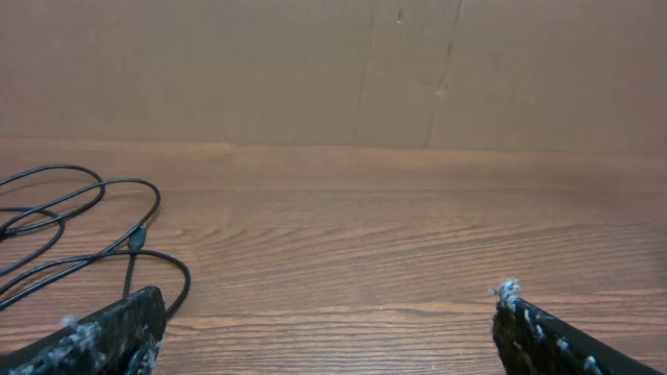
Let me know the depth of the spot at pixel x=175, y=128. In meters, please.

~0.573 meters.

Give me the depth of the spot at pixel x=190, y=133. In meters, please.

~0.582 meters.

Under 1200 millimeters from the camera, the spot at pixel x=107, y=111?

Yes.

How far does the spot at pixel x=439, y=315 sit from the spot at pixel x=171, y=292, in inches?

~9.7 inches.

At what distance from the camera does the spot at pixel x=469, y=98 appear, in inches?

~24.7 inches.

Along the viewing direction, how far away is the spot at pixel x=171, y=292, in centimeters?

~30.5 centimeters.

